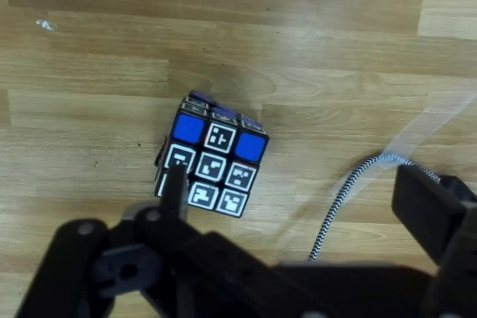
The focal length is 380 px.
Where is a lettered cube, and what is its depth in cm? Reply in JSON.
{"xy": [221, 164], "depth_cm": 22.7}
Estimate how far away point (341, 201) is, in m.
0.285
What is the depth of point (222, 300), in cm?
8.3
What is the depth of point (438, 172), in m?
0.300
